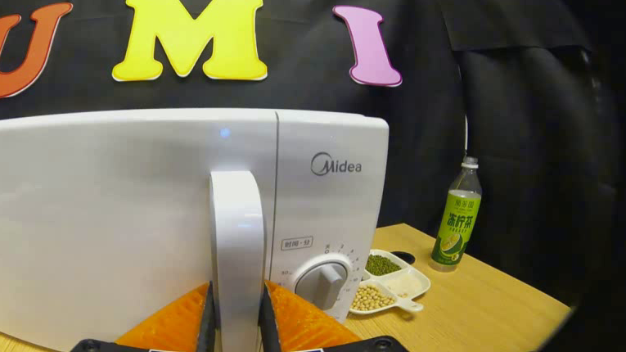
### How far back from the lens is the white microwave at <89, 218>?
about 3.5 inches

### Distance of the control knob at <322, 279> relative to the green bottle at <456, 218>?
about 12.2 inches

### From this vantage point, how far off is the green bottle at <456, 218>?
about 14.1 inches

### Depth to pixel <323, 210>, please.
about 5.4 inches

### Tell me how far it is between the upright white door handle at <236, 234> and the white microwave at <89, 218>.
about 2.9 inches

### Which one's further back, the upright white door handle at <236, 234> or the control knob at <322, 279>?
the control knob

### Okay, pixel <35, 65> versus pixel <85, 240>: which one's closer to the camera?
pixel <85, 240>

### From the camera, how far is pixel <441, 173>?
about 31.7 inches

